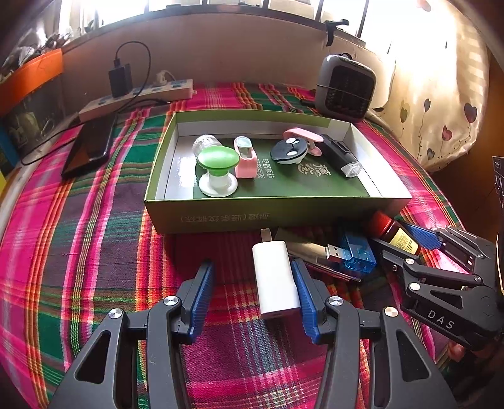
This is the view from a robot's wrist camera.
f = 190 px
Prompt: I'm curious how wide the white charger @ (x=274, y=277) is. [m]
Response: About 0.019 meters across.

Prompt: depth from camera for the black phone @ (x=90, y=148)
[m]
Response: Roughly 0.181 meters from the viewpoint.

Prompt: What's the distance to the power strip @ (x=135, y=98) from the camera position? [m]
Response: It's roughly 0.270 meters from the lens.

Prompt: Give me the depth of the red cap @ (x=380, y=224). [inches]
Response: Maybe 5.4 inches.

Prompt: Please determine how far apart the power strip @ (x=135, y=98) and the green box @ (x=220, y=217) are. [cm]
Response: Best guess: 33.1 centimeters.

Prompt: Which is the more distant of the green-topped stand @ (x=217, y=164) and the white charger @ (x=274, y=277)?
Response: That's the green-topped stand.

